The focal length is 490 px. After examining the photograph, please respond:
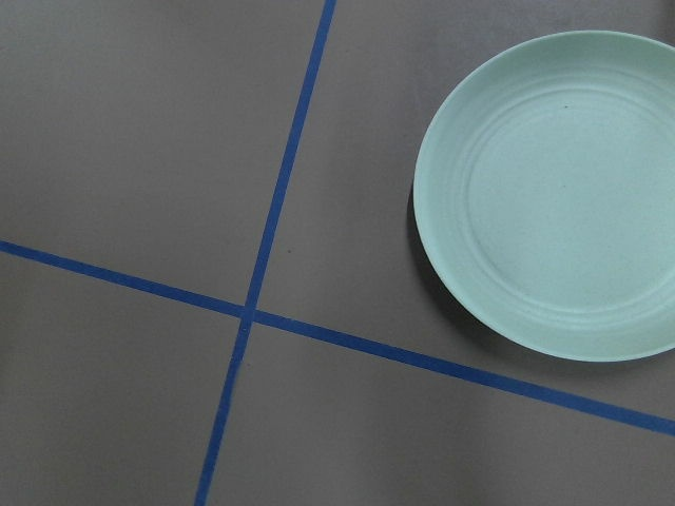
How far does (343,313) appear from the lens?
1.266ft

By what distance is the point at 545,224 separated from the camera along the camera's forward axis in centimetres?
35.7

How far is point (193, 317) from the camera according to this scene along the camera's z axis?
1.351 ft

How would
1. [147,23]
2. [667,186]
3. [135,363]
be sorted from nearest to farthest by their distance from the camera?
[667,186] → [135,363] → [147,23]

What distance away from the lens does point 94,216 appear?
17.44 inches

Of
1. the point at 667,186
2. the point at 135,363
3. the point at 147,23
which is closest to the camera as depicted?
the point at 667,186

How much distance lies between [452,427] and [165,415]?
0.769 feet

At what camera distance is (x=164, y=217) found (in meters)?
0.429

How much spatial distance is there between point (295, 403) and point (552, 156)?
0.272 meters

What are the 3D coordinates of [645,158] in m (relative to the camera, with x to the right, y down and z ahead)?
(0.221, -0.067, 0.348)

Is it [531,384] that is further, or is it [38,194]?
[38,194]

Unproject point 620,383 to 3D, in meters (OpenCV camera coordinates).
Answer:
(0.198, 0.092, 0.340)

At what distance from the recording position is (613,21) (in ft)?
1.215

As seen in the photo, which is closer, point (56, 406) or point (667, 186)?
point (667, 186)

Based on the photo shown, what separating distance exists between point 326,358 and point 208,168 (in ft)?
0.636

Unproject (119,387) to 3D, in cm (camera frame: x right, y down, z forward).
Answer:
(-18.8, 11.7, 41.8)

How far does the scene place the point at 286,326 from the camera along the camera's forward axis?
39.4 centimetres

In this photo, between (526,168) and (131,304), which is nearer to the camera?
(526,168)

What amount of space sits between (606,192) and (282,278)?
25.4 centimetres

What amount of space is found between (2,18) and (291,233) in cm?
38.8

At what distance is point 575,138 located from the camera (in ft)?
1.183

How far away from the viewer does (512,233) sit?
360 millimetres

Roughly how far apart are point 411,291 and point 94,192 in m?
0.301
